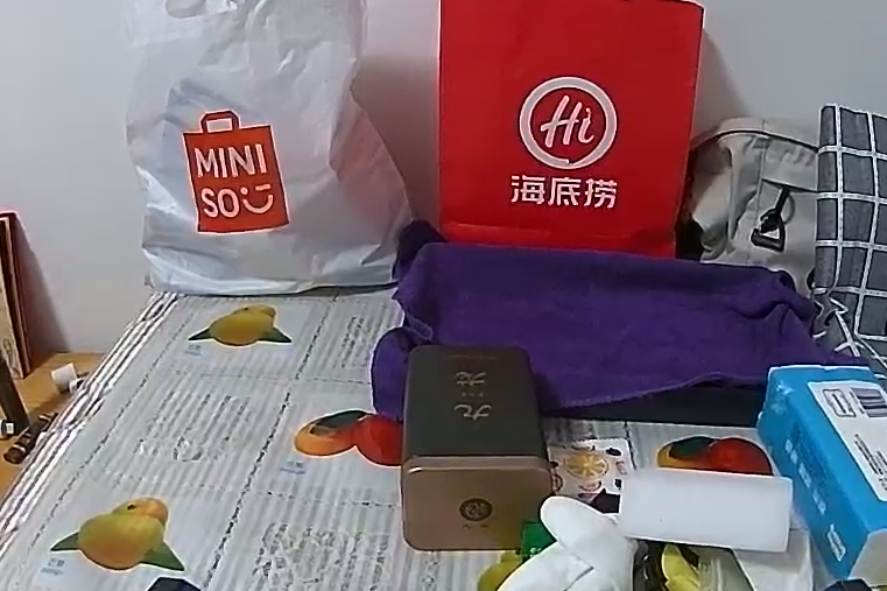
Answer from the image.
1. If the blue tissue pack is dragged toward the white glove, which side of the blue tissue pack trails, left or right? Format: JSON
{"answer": "right"}
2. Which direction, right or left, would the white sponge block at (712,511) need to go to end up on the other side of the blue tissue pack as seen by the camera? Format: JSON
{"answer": "right"}
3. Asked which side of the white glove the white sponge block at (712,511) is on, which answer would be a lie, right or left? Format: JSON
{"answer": "left"}
